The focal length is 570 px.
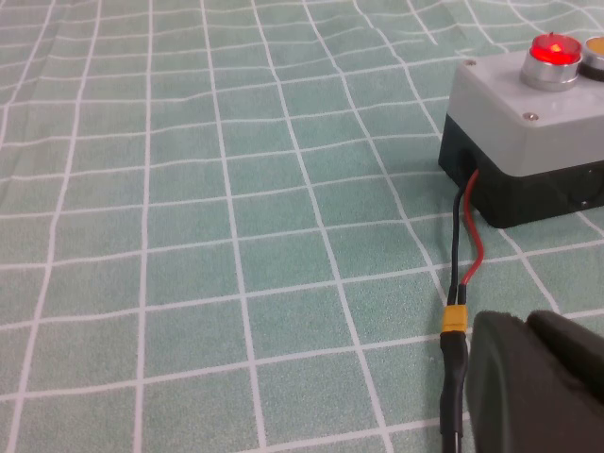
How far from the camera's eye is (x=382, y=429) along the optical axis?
0.747 ft

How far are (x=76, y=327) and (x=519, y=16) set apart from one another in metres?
0.451

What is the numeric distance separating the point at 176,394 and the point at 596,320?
19.0cm

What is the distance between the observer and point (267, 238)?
0.309 meters

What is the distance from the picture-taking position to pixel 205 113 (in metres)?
0.403

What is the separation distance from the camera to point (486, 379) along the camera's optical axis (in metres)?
0.088

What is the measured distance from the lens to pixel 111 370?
0.824 feet

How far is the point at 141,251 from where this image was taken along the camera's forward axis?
0.997 feet

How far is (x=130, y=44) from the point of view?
48.6cm

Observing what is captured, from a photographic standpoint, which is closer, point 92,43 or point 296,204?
point 296,204

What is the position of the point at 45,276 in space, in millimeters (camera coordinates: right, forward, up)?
(-127, 293, -22)

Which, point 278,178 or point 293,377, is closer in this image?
point 293,377

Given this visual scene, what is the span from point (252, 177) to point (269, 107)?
0.269ft

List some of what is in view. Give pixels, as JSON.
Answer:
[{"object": "cable", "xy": [453, 378]}]

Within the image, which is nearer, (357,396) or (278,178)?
(357,396)

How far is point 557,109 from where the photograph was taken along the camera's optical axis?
0.907ft

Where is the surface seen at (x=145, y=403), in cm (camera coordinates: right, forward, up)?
(-6.2, 23.9, -7.1)

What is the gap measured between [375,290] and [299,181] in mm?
95
